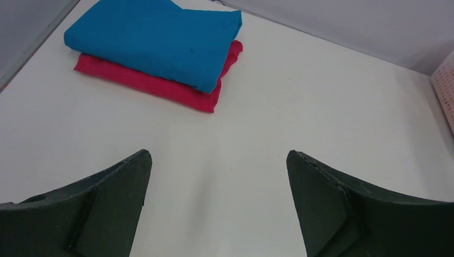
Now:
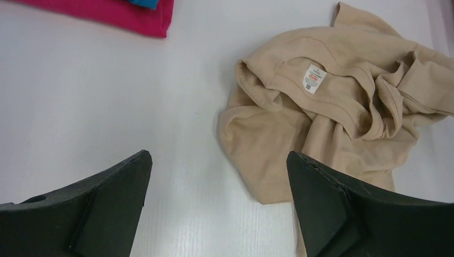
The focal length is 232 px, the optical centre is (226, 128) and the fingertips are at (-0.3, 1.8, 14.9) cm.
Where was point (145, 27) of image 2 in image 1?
[200, 104]
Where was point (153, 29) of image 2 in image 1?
[205, 106]
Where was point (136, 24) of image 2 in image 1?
[194, 102]
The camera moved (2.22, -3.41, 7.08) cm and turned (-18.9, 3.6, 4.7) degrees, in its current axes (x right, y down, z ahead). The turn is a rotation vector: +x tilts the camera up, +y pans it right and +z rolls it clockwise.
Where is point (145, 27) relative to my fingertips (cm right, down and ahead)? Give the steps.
Same point in image 1: (200, 104)
Lens distortion: small
With the camera's turn undone = (200, 104) rotated by (18.9, -3.6, -4.7) degrees = (176, 23)
Parallax in x = 176 - 145 = 31 px
Pixels from centre = 176 - 226 = -50 px
Depth = (focal length * move right - pixels from centre * move ahead) / parallax = (232 * 2.22 - (-50) * 7.08) / 31 = (515.04 - (-354)) / 31 = 869.04 / 31 = 28.0 cm
Right of the camera: about -9.9 cm
Down from the camera: about -12.4 cm
Offset = (right, down, depth) - fingertips = (-9.9, -12.4, 28.0) - (-0.3, 1.8, 14.9) = (-9.6, -14.2, 13.1) cm
If I closed now, would that point be between the fingertips? no
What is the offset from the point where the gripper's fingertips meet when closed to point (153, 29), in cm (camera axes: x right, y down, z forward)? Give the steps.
Same point in image 1: (205, 106)
Lens distortion: small
With the camera's turn undone = (205, 106) rotated by (18.9, -3.6, -4.7) degrees = (182, 25)
Parallax in x = 182 - 153 = 29 px
Pixels from centre = 182 - 226 = -44 px
Depth = (focal length * move right - pixels from centre * move ahead) / parallax = (232 * 2.22 - (-44) * 7.08) / 29 = (515.04 - (-311.52)) / 29 = 826.56 / 29 = 28.5 cm
Right of the camera: about -9.1 cm
Down from the camera: about -12.3 cm
Offset = (right, down, depth) - fingertips = (-9.1, -12.3, 28.5) - (-0.3, 1.8, 14.9) = (-8.8, -14.1, 13.6) cm
If I closed now, would that point be between the fingertips? no
